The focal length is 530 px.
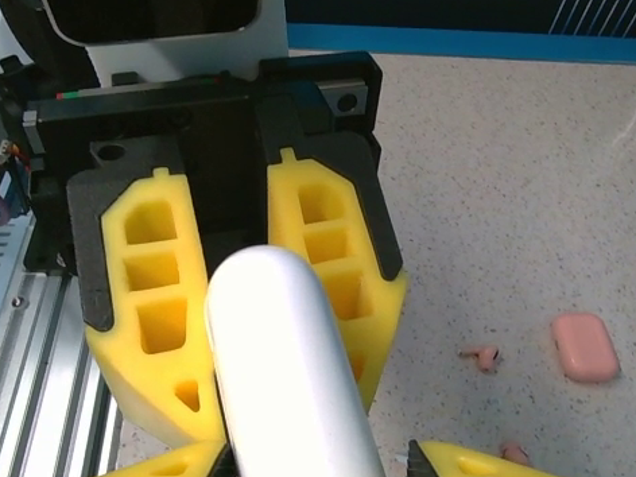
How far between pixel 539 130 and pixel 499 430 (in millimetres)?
369

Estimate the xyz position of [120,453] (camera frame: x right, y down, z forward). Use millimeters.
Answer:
(-138, 150, 358)

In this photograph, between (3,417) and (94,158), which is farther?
(3,417)

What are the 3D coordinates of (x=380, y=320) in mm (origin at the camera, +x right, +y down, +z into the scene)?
(13, 17, 112)

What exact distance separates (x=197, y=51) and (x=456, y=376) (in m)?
0.35

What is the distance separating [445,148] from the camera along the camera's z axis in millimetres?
582

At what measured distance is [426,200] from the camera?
1.747 ft

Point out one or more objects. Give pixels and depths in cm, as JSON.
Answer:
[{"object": "salmon pebble-shaped case", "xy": [585, 346], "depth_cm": 42.0}]

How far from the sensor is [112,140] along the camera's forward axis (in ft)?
0.41

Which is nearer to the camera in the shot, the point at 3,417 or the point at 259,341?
the point at 259,341

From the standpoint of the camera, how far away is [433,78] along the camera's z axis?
0.66m

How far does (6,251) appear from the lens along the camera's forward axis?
1.486 feet

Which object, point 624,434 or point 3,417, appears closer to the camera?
point 3,417

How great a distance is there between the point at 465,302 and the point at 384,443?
0.15 m

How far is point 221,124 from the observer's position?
0.457ft

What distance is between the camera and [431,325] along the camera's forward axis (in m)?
0.44

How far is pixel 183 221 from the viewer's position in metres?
0.11

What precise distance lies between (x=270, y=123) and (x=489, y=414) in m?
0.35
